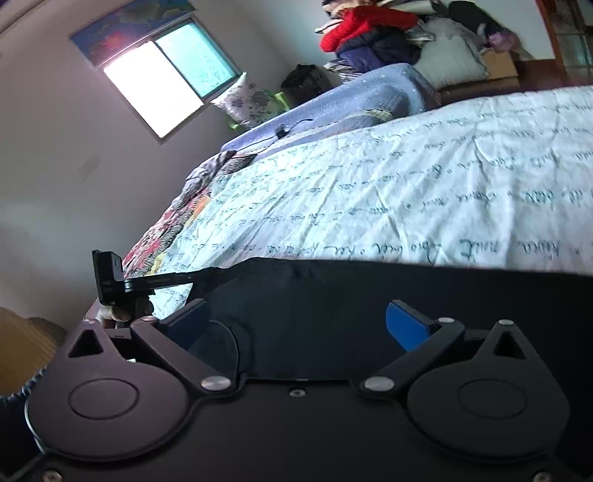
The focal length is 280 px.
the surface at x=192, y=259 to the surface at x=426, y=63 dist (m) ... 1.760
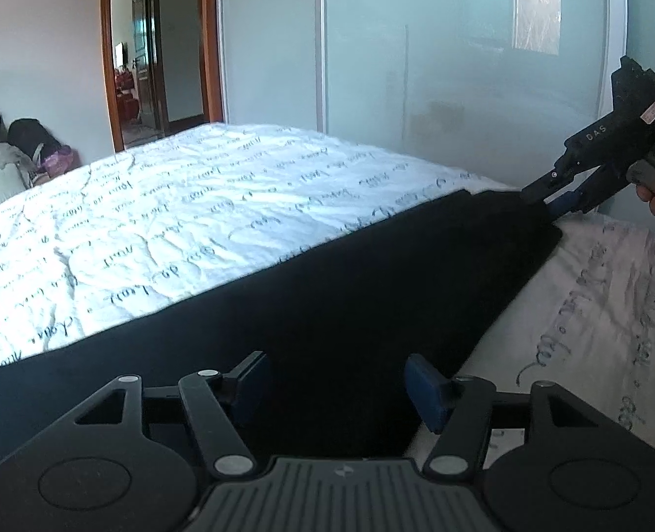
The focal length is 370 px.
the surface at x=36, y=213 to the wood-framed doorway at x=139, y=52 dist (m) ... 4.160
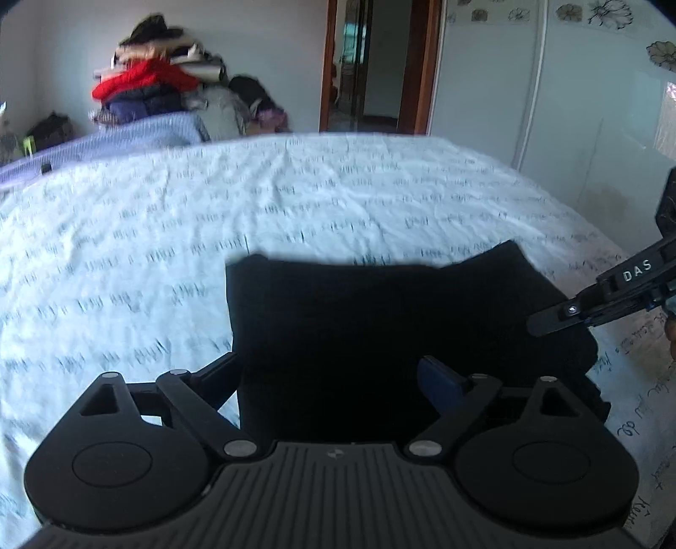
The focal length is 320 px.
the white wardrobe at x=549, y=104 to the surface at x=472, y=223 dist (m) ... 0.799
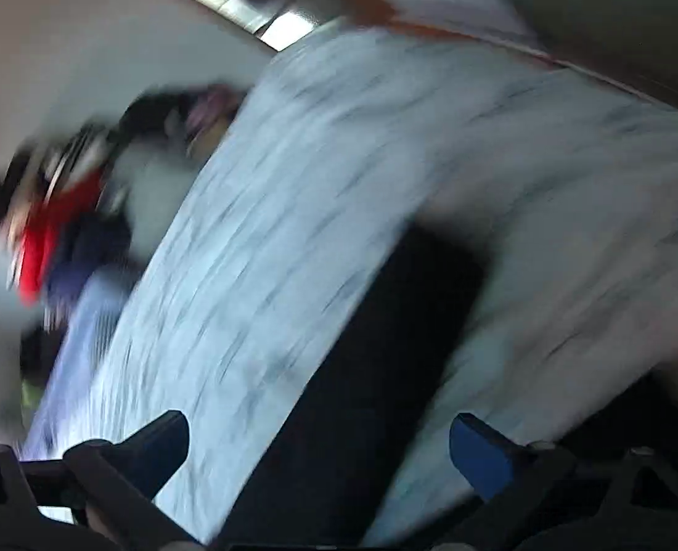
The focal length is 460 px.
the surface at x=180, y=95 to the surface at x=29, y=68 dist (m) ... 0.900
